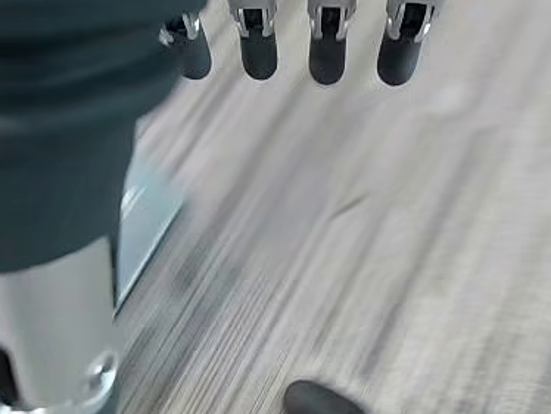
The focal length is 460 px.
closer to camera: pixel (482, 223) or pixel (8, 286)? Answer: pixel (8, 286)
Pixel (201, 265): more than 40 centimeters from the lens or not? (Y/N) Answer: Y
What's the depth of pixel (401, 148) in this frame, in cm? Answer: 64.6 centimeters
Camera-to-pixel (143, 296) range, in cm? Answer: 66.2 centimeters
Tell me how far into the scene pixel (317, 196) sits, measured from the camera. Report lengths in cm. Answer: 65.1 centimeters
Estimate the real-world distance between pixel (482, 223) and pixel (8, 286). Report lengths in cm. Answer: 61.8 centimeters
